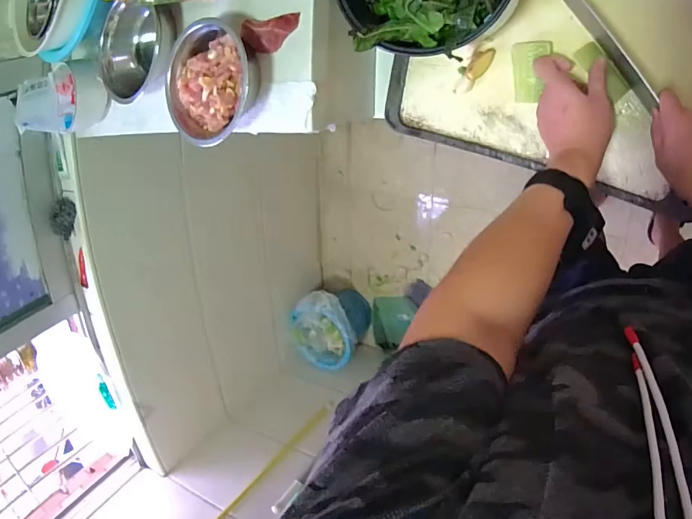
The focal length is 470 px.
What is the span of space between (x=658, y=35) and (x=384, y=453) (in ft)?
1.667

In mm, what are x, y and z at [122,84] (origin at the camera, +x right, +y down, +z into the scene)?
(-335, -252, 602)

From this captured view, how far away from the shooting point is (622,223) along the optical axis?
1.111 metres

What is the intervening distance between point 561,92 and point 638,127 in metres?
0.121

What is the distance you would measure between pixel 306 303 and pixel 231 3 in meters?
1.076

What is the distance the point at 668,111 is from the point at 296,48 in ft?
1.292

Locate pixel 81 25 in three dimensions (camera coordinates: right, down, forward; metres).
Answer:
(-0.403, -0.336, 0.550)

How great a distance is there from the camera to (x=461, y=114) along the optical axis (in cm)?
56.5

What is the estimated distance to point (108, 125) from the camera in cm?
73.1

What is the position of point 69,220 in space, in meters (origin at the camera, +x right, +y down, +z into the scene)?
(-0.589, -0.089, 0.871)

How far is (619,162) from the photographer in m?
0.471

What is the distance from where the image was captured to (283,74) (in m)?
0.513

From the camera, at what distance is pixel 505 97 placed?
52.1 cm

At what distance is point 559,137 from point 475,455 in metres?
0.337

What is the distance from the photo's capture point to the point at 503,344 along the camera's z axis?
12.58 inches

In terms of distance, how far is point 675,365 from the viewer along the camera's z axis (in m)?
0.254

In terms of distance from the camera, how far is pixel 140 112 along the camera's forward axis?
672mm
